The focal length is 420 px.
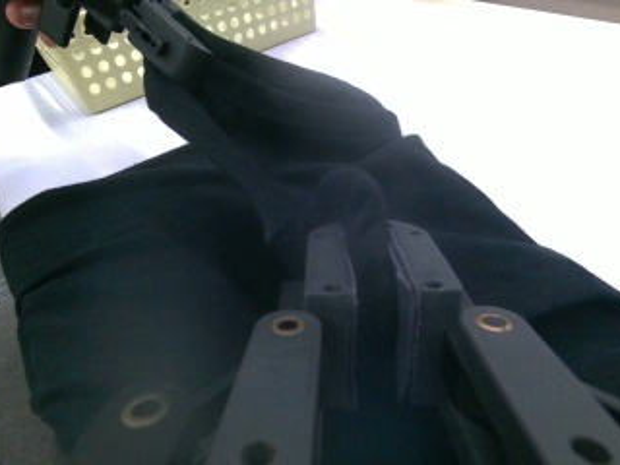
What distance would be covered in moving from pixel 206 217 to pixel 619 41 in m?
0.392

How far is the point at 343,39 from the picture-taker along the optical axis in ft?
1.496

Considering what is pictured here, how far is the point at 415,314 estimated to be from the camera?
0.256ft

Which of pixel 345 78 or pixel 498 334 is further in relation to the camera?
pixel 345 78

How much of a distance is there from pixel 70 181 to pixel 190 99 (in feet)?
0.475

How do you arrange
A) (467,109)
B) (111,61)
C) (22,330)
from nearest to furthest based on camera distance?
(22,330) < (467,109) < (111,61)

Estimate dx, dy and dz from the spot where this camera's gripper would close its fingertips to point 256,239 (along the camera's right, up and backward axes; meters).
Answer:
(-0.043, 0.005, -0.130)

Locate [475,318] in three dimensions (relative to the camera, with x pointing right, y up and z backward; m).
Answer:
(0.028, -0.015, -0.071)

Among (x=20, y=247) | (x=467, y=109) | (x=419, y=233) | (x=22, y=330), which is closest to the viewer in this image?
(x=419, y=233)

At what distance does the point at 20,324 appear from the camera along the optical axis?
221mm

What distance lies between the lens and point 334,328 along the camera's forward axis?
3.06 inches

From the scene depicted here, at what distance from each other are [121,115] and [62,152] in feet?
0.209

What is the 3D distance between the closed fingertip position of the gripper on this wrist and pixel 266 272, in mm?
118

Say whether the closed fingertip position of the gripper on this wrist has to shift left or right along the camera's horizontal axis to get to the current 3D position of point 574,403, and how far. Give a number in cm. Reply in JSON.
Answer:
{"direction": "right", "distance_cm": 2.0}

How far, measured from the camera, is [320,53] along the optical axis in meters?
0.437

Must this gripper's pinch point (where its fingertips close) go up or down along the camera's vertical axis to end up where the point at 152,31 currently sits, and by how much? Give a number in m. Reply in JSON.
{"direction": "up", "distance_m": 0.123}

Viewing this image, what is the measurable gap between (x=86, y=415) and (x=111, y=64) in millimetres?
319

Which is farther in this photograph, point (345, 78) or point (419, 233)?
point (345, 78)

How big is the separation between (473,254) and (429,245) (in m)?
0.094

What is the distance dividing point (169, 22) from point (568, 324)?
24.9cm

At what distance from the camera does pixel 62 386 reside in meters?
0.188

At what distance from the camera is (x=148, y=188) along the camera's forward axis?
291 mm

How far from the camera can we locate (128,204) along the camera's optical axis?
0.281 meters

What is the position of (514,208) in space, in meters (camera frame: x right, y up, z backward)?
(0.115, 0.014, -0.231)

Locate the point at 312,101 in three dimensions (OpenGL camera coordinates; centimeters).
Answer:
(0.2, 7.1, -22.9)

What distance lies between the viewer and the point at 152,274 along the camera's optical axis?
0.753 ft

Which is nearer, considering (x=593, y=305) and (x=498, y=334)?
(x=498, y=334)
